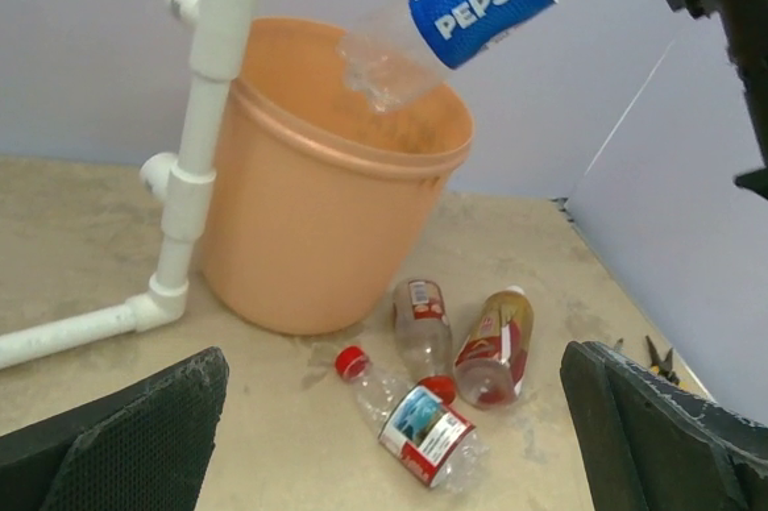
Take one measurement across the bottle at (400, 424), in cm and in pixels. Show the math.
Physical span ~ 6.7 cm
Opposite edges: (382, 444), (431, 392)
Apparent span = sqrt((431 - 382)**2 + (444 - 392)**2) = 71 px
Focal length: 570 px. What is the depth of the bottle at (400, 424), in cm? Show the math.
Distance from the camera = focal length * physical span / apparent span = 570 * 6.7 / 71 = 53.8 cm
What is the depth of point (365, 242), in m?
0.503
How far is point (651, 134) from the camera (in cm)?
95.6
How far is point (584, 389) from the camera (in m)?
0.134
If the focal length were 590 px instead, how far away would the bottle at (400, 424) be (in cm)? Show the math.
Distance from the camera = focal length * physical span / apparent span = 590 * 6.7 / 71 = 55.7 cm
